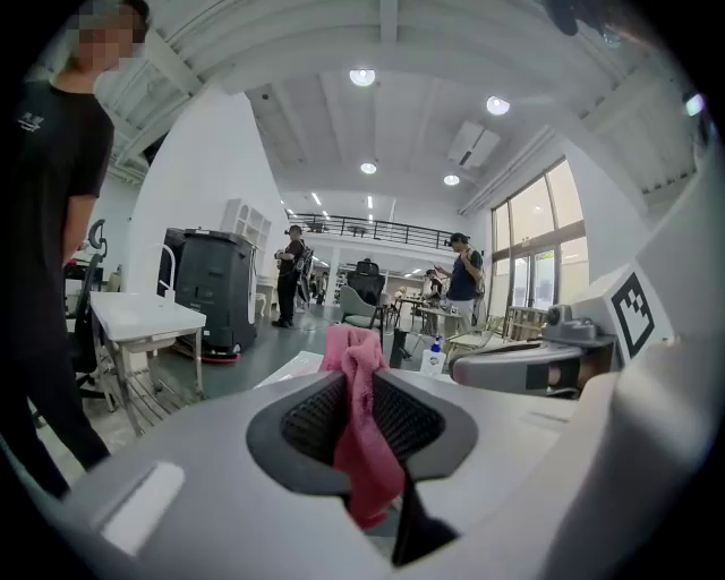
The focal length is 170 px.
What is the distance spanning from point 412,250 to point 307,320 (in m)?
4.545

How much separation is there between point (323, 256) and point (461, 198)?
608.0cm

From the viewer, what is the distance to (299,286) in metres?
2.541

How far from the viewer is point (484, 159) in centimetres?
355.2

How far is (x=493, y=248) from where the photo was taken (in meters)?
4.951

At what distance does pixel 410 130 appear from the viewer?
401.3 cm

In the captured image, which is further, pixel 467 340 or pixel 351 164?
pixel 351 164

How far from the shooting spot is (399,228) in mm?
6471

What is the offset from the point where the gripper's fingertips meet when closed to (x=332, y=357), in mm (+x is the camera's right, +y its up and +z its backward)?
(-23, 7, 5)

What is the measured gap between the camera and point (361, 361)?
3.80 inches

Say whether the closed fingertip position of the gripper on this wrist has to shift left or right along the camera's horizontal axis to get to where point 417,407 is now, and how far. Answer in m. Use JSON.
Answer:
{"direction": "right", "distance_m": 0.020}

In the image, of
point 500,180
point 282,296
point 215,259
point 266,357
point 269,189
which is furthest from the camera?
point 500,180

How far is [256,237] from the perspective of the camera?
2817 mm

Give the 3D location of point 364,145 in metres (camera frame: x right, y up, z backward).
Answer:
(0.285, 4.943, -4.998)

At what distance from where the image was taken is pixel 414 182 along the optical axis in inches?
230.48

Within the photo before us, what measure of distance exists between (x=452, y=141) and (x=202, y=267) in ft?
21.554

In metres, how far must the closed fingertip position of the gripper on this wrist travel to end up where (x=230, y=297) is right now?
1.425

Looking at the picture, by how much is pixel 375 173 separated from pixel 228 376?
7231 mm

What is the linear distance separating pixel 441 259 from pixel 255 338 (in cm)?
627.8

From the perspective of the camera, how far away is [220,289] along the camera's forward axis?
108.9 centimetres

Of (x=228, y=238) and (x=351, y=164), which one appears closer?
(x=228, y=238)

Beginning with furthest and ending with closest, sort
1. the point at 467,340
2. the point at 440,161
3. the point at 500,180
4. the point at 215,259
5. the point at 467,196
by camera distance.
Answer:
the point at 467,196 > the point at 440,161 > the point at 500,180 > the point at 467,340 > the point at 215,259

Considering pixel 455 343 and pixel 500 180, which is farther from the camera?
pixel 500 180

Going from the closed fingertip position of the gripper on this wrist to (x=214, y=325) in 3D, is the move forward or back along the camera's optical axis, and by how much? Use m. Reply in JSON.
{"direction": "forward", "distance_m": 0.951}

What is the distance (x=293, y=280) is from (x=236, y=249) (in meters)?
1.393

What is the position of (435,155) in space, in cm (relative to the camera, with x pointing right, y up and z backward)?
(268.8, 441.3, -463.7)

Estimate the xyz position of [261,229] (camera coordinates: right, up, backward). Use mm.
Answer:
(-1785, 1063, -2883)
